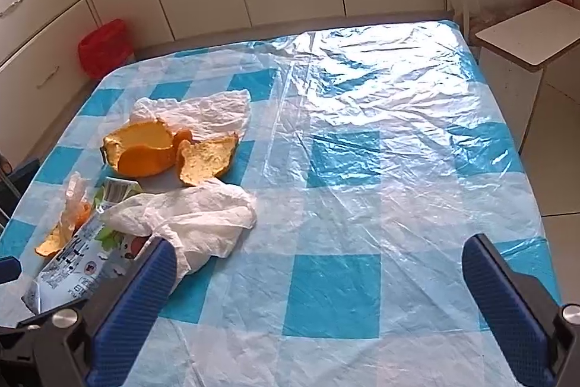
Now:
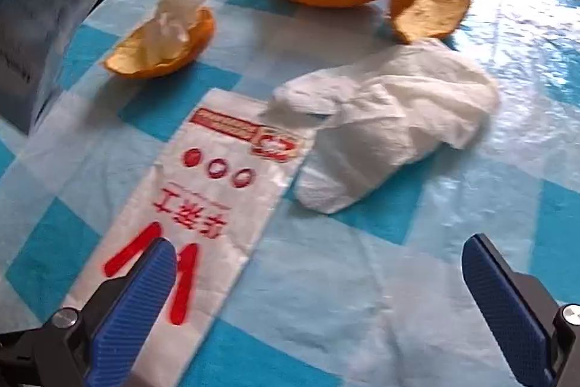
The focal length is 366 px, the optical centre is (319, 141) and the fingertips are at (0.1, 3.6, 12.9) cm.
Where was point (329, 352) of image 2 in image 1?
out of view
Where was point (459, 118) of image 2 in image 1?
[220, 237]
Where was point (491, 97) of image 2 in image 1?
[249, 213]
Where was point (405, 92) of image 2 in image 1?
[183, 228]
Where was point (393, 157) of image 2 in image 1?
[179, 273]
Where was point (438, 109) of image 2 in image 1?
[204, 235]
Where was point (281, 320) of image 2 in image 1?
[141, 379]
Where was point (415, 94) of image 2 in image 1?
[189, 228]
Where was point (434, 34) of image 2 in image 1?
[217, 172]
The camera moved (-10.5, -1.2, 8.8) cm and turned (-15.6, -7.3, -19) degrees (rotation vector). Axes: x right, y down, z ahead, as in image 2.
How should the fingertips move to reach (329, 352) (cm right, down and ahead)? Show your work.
Same point in image 1: out of view, so can't triangulate
Estimated depth ~ 11.6 cm
Right of the camera ~ 0.4 cm
Down from the camera ~ 7.6 cm
From the fingertips = (right, down, depth) - fingertips = (0.4, 7.6, 11.6) - (0.1, 3.6, 12.9) = (0.3, 4.0, -1.3) cm
If I closed now, would that point be between the fingertips? no
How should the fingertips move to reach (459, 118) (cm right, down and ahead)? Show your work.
Same point in image 1: (220, 237)
Lens distortion: too large to triangulate
Estimated depth ~ 16.0 cm
Right of the camera ~ 6.4 cm
Down from the camera ~ -1.1 cm
From the fingertips = (right, down, depth) - fingertips = (6.4, -1.1, 16.0) - (0.1, 3.6, 12.9) = (6.3, -4.7, 3.1) cm
If I closed now, would that point be between the fingertips? no
